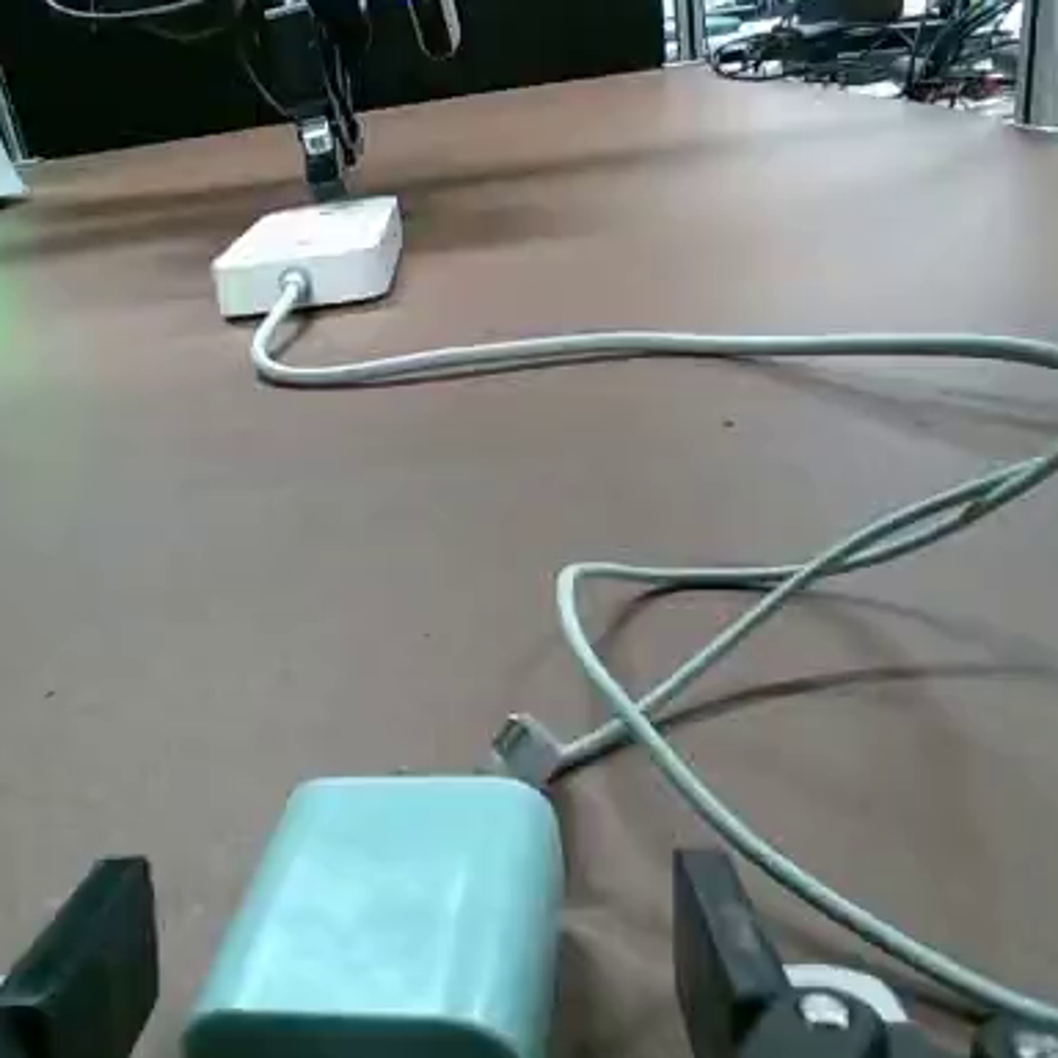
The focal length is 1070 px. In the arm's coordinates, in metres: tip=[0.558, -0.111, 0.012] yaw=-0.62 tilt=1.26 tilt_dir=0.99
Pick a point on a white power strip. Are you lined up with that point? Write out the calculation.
White power strip: at (343, 246)
Going straight down, the gripper lands at: (419, 879)
Error right in the image ≈ -0.059 m
Error up in the image ≈ 0.424 m
Image right, in the arm's axes = (cos(yaw), sin(yaw)) = (cos(-0.62), sin(-0.62)) = (0.814, -0.581)
Image up, in the arm's axes = (-sin(yaw), cos(yaw)) = (0.581, 0.814)
Move = error right × image right + error up × image up = -0.059 × (0.814, -0.581) + 0.424 × (0.581, 0.814) = (0.198, 0.379) m
New position = tip + move = (0.558, -0.111) + (0.198, 0.379) = (0.756, 0.268) m
Length of the move = √(0.198² + 0.379²) = 0.428 m
Lined up (within 0.02 m)? 0.428 ≥ 0.02, so no
